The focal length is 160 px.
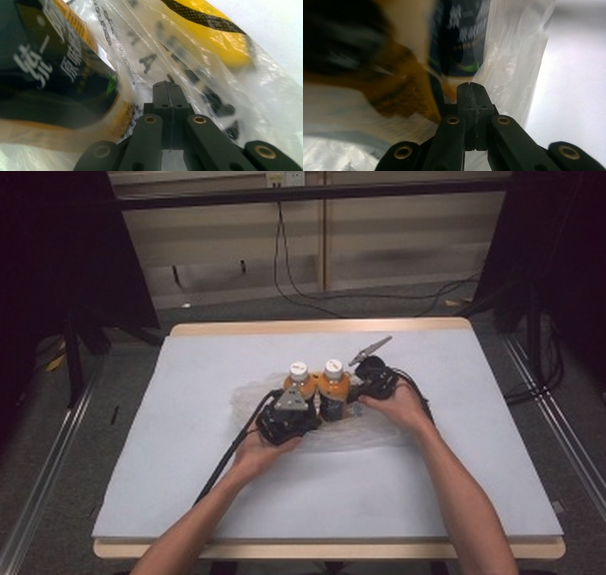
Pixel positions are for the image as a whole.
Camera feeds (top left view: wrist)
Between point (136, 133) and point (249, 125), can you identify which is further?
point (249, 125)

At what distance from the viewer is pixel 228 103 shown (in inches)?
5.11

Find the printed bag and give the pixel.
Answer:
(171,46)

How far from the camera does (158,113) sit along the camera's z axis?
82 millimetres

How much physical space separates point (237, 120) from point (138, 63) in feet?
0.332

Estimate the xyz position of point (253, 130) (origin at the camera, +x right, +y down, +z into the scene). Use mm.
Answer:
(82, 35, 122)

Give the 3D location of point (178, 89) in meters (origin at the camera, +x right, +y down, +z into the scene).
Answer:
(0.019, 0.002, 0.102)

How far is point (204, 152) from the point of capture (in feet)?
0.183

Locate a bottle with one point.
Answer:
[53,71]

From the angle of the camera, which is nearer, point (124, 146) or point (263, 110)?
point (124, 146)

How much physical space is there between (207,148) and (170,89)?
0.172 feet

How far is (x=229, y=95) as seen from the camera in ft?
0.429

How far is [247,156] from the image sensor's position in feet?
0.184

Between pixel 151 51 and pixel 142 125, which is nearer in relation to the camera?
pixel 142 125

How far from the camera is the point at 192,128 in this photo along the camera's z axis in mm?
66

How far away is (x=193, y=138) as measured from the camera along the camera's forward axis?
6.4 centimetres

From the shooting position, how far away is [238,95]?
0.130m

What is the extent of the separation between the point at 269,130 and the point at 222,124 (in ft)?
0.112
